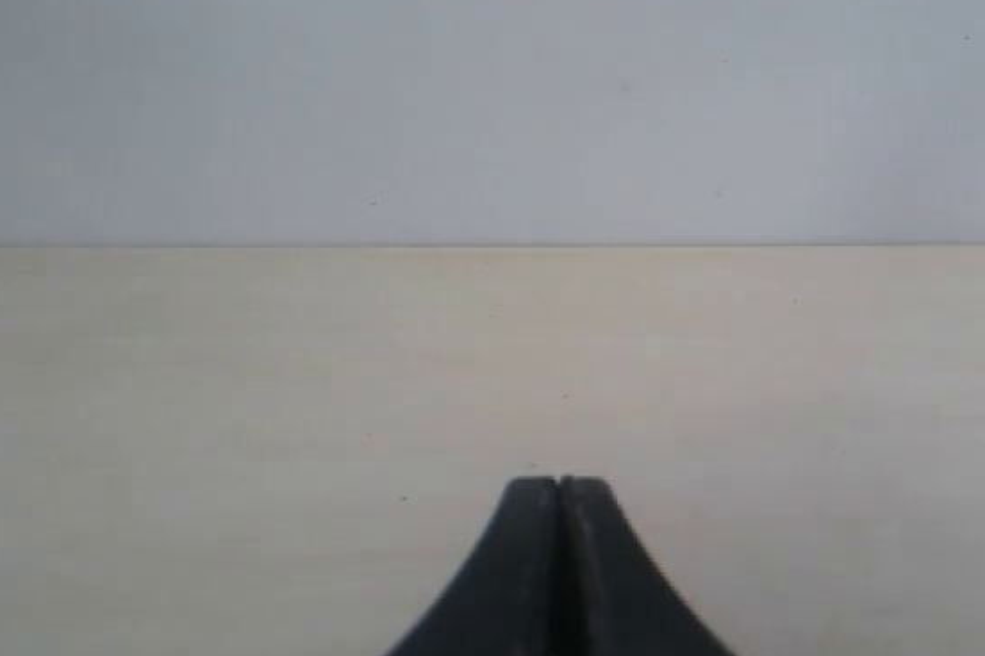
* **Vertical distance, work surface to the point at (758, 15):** 17.4 cm
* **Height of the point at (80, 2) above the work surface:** 16.7 cm
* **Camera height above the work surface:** 33.5 cm
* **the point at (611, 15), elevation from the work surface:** 17.1 cm
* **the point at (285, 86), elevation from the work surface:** 11.8 cm
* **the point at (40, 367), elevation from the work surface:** 0.0 cm
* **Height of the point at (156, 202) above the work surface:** 3.3 cm
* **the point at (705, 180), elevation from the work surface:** 5.5 cm
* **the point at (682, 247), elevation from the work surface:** 0.0 cm
